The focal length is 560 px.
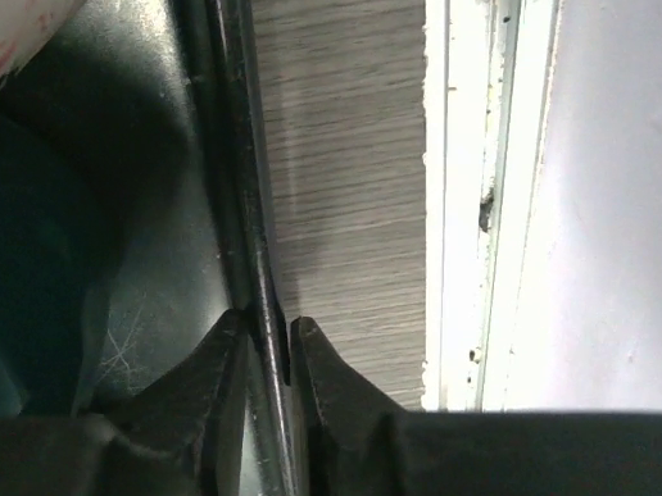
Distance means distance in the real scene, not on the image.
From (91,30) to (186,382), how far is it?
7.2 centimetres

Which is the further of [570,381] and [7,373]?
[570,381]

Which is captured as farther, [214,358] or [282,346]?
[282,346]

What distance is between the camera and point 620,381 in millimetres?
170

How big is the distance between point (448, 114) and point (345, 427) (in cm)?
13.0

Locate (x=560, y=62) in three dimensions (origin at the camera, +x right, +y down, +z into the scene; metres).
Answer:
(0.068, -0.055, 0.172)

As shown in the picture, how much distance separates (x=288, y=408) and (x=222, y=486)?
0.331ft

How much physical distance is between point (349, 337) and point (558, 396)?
0.096m

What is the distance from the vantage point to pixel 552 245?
20.0 centimetres

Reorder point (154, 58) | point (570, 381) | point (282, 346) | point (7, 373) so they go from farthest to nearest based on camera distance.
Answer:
point (570, 381), point (282, 346), point (154, 58), point (7, 373)

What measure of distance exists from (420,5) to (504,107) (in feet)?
0.254

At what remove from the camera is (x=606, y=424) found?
3.5 centimetres

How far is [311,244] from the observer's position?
0.485 feet

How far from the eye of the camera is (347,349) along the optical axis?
0.570 ft

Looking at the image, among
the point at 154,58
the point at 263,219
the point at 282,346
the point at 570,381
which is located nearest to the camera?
the point at 154,58

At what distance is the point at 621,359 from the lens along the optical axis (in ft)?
0.548

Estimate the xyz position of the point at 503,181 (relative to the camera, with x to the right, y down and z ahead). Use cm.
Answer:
(6.0, -2.3, 20.0)

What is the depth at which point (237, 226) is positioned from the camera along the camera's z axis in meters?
0.139

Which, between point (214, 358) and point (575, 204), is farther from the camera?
point (575, 204)

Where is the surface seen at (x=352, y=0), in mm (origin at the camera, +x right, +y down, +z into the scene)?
(4, -49, 112)

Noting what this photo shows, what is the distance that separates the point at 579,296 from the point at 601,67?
0.240ft

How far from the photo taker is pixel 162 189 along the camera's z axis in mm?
130

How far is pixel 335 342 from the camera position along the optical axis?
17.2 cm
